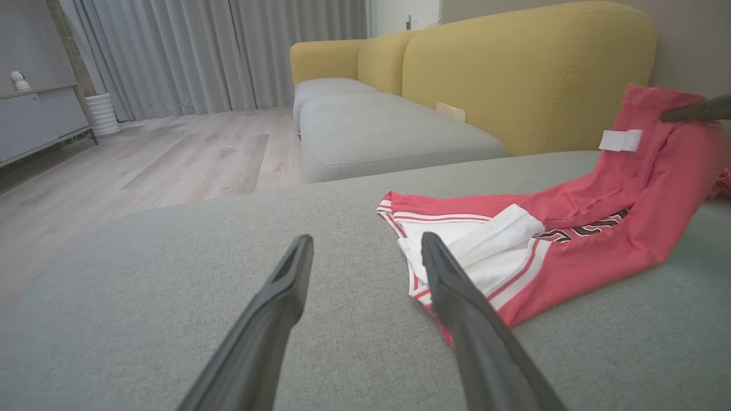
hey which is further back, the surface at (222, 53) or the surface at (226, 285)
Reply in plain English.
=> The surface at (222, 53) is farther.
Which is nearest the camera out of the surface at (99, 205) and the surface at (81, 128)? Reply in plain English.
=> The surface at (99, 205).
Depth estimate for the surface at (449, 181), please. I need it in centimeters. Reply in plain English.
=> Close to 44.4 cm.
